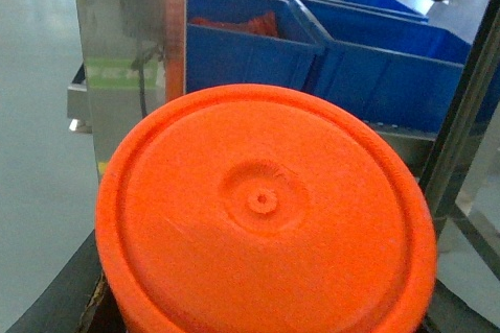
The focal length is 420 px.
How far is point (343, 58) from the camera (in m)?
0.853
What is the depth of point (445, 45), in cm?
113.3
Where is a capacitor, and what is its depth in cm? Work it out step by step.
Pixel: (265, 218)
Opposite edges: (95, 223), (432, 223)
Size in the image = 432 - 95 = 337 px
True size ~ 5.2 cm
Depth = focal length * true size / size in the image = 420 * 5.2 / 337 = 6.5 cm
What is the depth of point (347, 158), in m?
0.066
